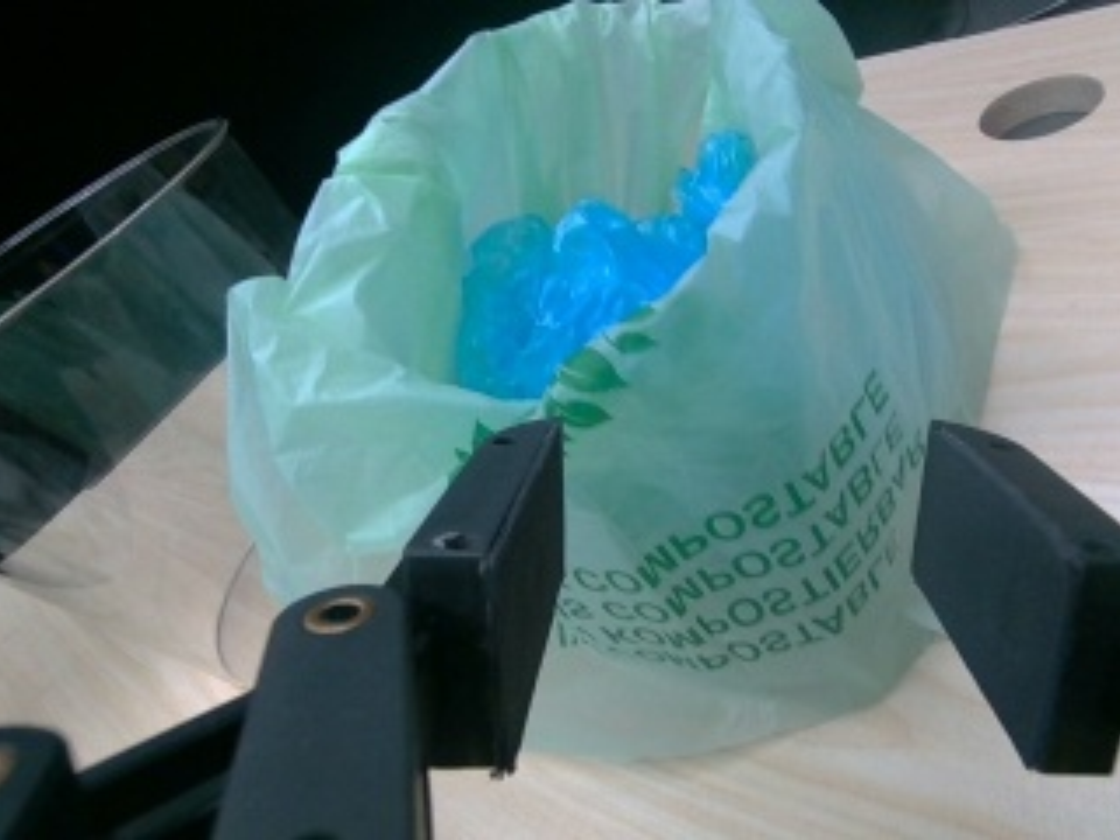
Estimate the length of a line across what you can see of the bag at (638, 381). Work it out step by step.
True size ≈ 20.6 cm
Opposite edges: (229, 381), (988, 381)
Apparent size = 988 - 229 = 759 px
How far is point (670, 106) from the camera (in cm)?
24.5
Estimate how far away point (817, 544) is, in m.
0.155
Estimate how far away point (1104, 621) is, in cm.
7.0
